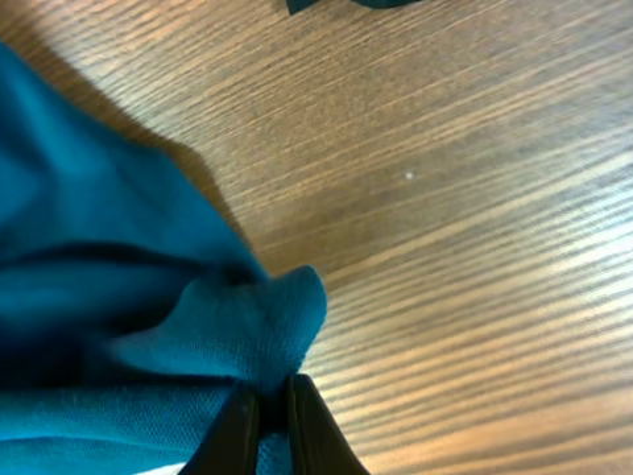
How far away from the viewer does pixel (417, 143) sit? 0.170 m
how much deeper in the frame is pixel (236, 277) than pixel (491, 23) 0.036 m
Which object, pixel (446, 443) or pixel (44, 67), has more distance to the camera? Pixel (446, 443)
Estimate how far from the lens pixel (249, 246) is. 0.191 m
